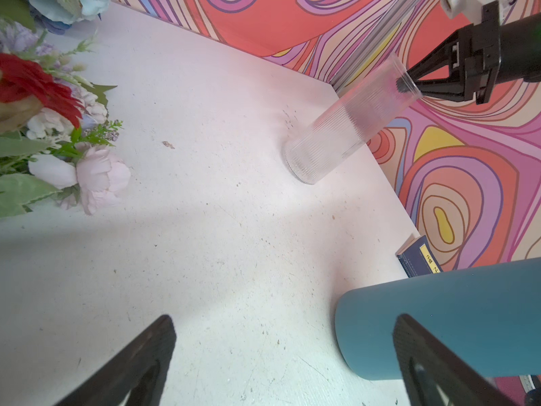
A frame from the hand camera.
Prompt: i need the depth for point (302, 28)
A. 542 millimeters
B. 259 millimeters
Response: A

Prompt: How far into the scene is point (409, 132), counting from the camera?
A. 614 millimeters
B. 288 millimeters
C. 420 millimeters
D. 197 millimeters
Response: A

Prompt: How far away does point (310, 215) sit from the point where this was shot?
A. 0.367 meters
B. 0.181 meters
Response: A

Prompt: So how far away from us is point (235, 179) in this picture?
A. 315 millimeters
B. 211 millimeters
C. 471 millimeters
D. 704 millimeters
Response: A

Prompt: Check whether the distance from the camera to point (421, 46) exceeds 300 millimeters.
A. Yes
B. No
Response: A

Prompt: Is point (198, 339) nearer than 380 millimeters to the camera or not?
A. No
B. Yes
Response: B

